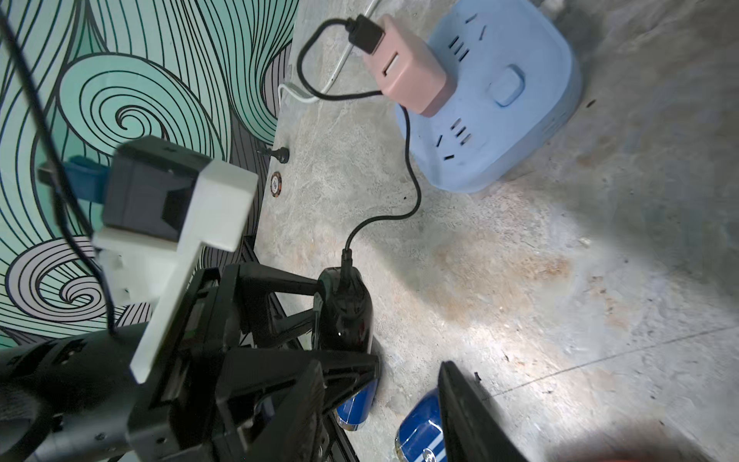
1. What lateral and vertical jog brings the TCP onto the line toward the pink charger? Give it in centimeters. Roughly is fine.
right by 2 centimetres, then up by 9 centimetres
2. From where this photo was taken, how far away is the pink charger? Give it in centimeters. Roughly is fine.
14 centimetres
